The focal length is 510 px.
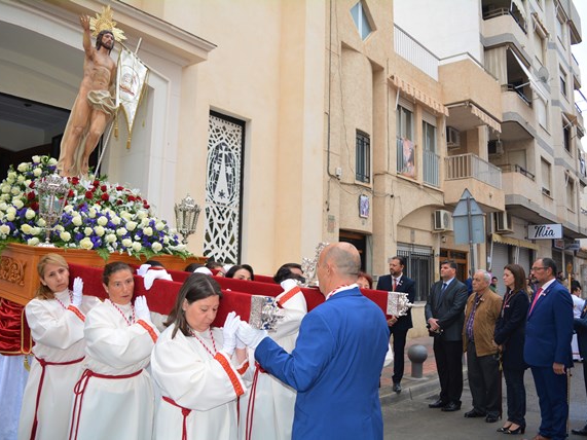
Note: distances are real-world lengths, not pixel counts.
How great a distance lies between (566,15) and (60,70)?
30202 millimetres

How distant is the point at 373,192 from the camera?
44.5 ft

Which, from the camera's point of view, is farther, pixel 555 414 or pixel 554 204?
pixel 554 204

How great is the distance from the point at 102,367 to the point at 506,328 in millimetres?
4670

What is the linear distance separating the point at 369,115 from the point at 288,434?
10.7 m

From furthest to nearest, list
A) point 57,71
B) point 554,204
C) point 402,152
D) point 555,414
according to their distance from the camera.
point 554,204
point 402,152
point 57,71
point 555,414

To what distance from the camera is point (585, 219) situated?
30771 mm

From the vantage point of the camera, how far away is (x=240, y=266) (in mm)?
5444

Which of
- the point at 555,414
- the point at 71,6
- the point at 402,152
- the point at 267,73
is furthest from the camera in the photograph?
the point at 402,152

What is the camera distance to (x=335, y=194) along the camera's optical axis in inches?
465

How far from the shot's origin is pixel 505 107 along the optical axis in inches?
756

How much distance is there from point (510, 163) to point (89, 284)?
21767 millimetres

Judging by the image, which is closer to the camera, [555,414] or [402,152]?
[555,414]

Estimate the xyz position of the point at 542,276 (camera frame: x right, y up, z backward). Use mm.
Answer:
(2737, -617, -5638)

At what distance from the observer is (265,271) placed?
10692 millimetres

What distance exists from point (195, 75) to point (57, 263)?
5.96 m

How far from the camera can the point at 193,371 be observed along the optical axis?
2.79m

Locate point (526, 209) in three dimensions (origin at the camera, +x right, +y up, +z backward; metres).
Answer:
(9.17, 0.42, -20.13)

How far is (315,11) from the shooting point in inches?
443

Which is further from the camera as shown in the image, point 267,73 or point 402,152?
point 402,152

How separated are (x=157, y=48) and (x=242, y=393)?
23.1 ft

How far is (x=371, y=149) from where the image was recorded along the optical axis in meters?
13.4

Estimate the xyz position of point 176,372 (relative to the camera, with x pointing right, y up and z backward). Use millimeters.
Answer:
(-654, -851, -2803)
